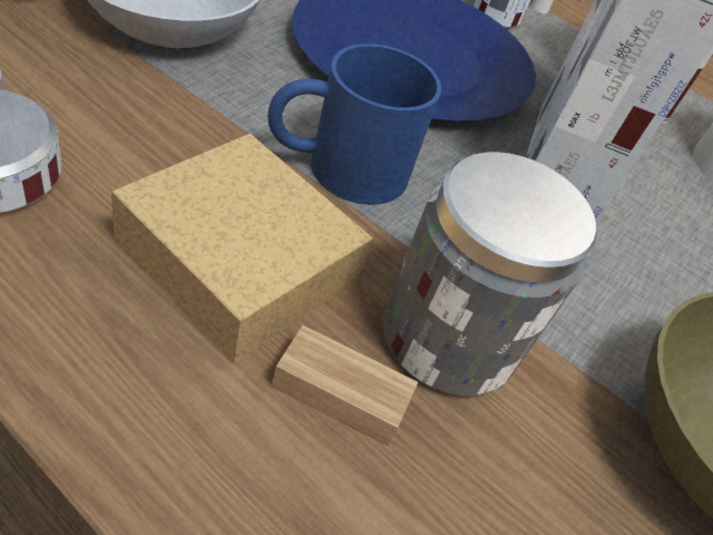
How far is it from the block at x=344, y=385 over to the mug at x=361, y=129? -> About 17.0 centimetres.
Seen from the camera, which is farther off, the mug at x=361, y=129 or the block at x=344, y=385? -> The mug.
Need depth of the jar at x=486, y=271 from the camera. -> About 31.6 centimetres.
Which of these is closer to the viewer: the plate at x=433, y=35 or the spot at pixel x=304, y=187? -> The spot at pixel x=304, y=187.
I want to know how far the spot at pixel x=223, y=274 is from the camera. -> About 35.8 centimetres.
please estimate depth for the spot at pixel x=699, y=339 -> About 42.0 centimetres.
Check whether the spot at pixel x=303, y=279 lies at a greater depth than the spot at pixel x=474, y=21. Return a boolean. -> False
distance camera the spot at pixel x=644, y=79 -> About 40.6 centimetres.
